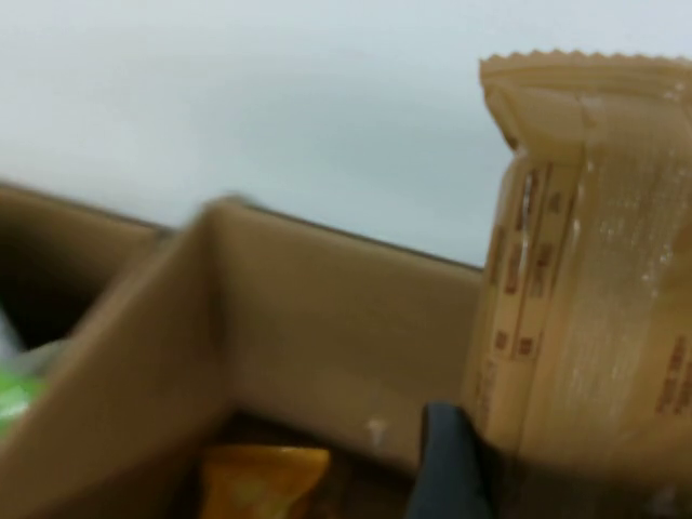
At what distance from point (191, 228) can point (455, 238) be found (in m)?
0.112

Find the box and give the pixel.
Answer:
(215, 325)

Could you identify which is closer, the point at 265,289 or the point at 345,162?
the point at 345,162

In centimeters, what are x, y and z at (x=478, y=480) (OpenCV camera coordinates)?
(1.8, 2.8, 8.9)

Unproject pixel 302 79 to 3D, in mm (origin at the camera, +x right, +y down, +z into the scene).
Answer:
(-15, -70, 236)

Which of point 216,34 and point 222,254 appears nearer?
point 216,34

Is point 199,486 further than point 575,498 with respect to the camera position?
Yes

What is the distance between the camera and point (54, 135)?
312 millimetres

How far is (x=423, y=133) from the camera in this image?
0.234 m

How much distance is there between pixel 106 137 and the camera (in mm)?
301

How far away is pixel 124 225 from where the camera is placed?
32.7 centimetres

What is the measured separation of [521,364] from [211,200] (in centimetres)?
22.1

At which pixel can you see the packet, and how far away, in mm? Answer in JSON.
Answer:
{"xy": [589, 280], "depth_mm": 102}

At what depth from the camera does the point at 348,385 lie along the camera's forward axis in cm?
33.7

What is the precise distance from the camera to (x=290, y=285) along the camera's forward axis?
0.975 ft

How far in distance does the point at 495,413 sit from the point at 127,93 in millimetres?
226

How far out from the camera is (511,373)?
109 millimetres

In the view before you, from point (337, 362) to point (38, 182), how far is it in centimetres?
18.1

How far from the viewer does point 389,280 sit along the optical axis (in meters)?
0.271
